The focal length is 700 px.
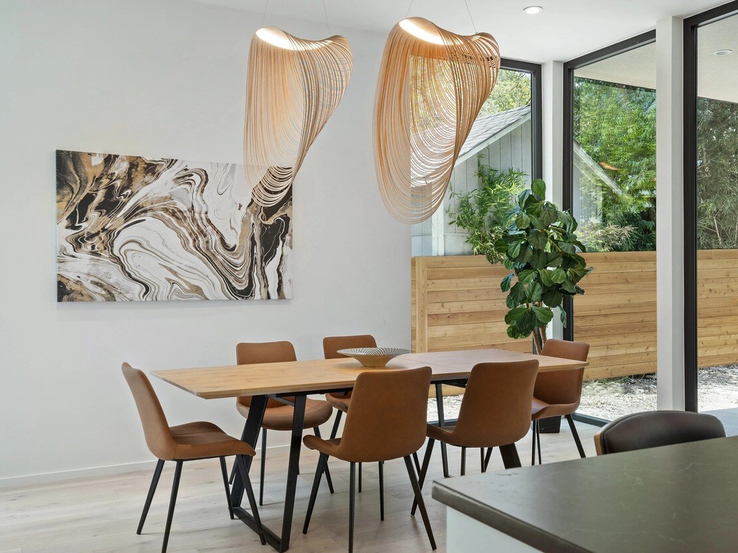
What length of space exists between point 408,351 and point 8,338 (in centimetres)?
242

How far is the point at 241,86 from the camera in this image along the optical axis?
4.96m

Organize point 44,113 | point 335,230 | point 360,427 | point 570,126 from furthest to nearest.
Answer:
point 570,126
point 335,230
point 44,113
point 360,427

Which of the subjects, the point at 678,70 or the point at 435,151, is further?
the point at 678,70

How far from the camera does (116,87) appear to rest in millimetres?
4566

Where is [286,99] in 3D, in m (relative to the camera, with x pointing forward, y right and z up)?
(3.55, -0.41, 0.89)

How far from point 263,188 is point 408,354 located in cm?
156

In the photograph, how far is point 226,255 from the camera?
487 cm

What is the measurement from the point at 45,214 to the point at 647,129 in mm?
4360

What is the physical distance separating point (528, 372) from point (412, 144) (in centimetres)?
123

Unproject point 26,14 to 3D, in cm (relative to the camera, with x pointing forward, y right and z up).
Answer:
(432, -210, 160)

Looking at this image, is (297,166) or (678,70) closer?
(297,166)

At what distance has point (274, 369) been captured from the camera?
378 cm

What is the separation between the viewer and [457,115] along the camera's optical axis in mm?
3110

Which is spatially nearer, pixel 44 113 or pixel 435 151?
pixel 435 151

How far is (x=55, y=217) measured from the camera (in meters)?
4.39

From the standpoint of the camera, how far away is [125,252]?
179 inches

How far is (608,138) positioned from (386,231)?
203cm

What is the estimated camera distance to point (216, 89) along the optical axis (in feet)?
16.0

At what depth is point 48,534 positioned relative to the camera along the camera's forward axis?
3.39 meters

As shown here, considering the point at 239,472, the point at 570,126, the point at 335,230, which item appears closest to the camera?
the point at 239,472

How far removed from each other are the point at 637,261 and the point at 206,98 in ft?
11.5

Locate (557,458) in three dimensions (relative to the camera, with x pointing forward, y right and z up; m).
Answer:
(4.75, 1.27, -1.23)
